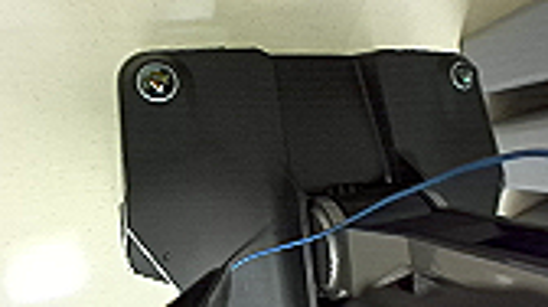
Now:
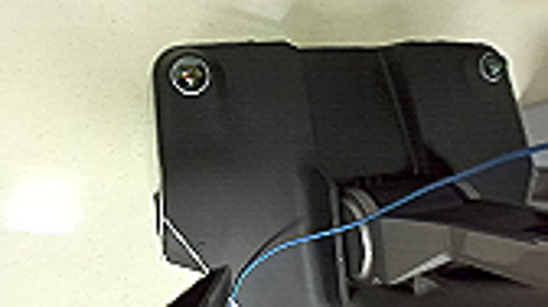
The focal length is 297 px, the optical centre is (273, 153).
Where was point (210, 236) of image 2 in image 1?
[176, 247]
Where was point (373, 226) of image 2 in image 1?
[340, 237]
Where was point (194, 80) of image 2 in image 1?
[161, 86]
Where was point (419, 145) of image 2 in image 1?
[391, 153]
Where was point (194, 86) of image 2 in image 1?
[161, 93]
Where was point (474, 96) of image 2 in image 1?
[446, 104]
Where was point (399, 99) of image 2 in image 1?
[372, 107]
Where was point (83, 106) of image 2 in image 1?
[52, 110]
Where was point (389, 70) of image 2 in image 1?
[363, 78]
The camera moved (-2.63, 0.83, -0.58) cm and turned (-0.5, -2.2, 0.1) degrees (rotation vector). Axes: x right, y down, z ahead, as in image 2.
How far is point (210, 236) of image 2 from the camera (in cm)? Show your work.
Match in image 1: (176, 247)
Lens distortion: small
Corrected for the turn = (176, 247) rotated by (0.5, 2.2, -0.1) degrees = (189, 243)
Shift in x = 189 - 210 = -21 px
Pixels from centre = 189 - 273 = -84 px
Depth = (focal length * move right - pixels from centre * move ahead) / shift = (297 * (-2.63) - (-84) * (-0.58)) / (-21) = (-781.11 - 48.72) / (-21) = -829.83 / (-21) = 39.5 cm
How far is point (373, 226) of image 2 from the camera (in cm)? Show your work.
Match in image 1: (340, 237)
Lens distortion: small
Corrected for the turn = (340, 237) rotated by (0.5, 2.2, -0.1) degrees = (352, 235)
Shift in x = 352 - 373 = -21 px
Pixels from centre = 352 - 273 = 79 px
Depth = (focal length * move right - pixels from centre * move ahead) / shift = (297 * (-2.63) - 79 * (-0.58)) / (-21) = (-781.11 - (-45.82)) / (-21) = -735.29 / (-21) = 35.0 cm
